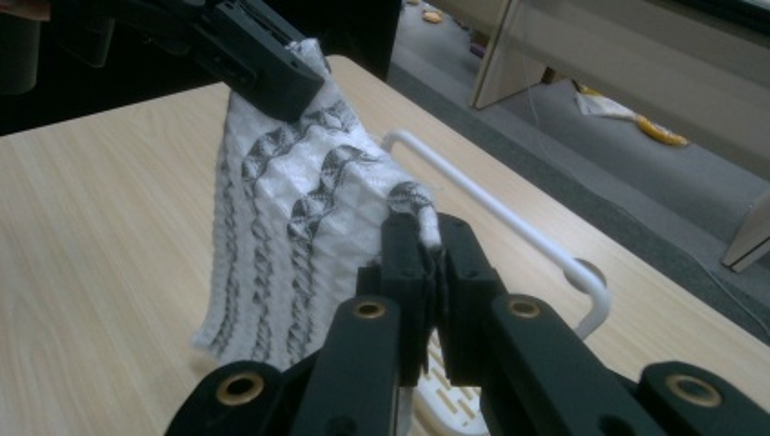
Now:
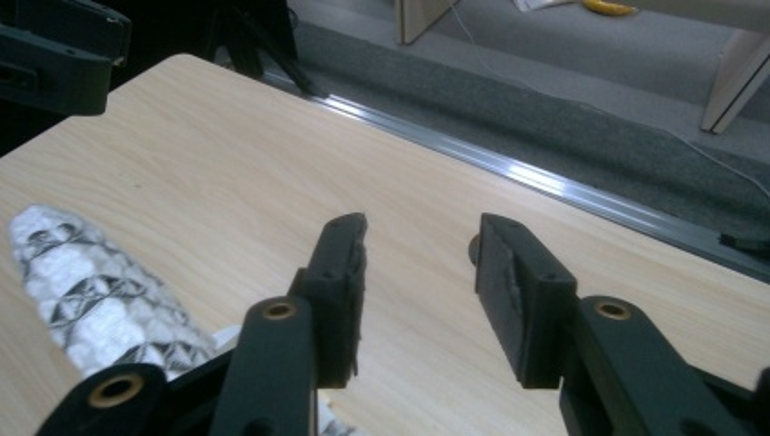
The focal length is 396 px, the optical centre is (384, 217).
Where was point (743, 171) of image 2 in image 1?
[753, 312]
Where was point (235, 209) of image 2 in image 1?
hidden
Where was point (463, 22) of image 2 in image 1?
[530, 106]
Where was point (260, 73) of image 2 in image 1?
hidden
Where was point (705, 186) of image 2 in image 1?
hidden
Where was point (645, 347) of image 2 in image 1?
on the gripper
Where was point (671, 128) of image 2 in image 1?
[694, 253]
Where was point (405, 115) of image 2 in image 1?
hidden
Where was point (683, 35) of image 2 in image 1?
[720, 178]
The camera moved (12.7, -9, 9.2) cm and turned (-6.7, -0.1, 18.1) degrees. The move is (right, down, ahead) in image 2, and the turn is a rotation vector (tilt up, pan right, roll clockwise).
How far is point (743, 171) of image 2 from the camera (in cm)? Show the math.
Match in image 1: (753, 312)
Lens distortion: small
With the camera's turn undone = (753, 312) rotated by (6.7, 0.1, -18.1) degrees = (757, 147)
Parallax in y = 147 - 171 = -24 px
Pixels from centre = 147 - 217 = -70 px
Depth = (focal length * move down - pixels from centre * move ahead) / parallax = (396 * (-9) - (-70) * 9.2) / (-24) = (-3564 - (-644)) / (-24) = -2920 / (-24) = 121.7 cm
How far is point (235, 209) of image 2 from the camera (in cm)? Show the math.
Match in image 1: hidden, so can't triangulate
Depth by eye ≈ 39.6 cm
